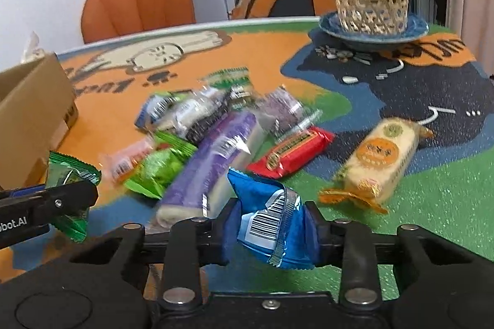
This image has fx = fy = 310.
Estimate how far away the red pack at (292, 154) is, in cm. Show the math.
Actual size ≈ 2.7 cm
Edge pixels: (282, 140), (302, 167)
Size in the image = √((302 - 282)² + (167 - 140)²) = 34 px
Distance from the camera = focal length × actual size / size in the image = 310 × 2.7 / 34 = 24.6 cm
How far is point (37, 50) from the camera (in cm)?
58.0
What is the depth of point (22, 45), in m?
0.758
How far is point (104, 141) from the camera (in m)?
0.317
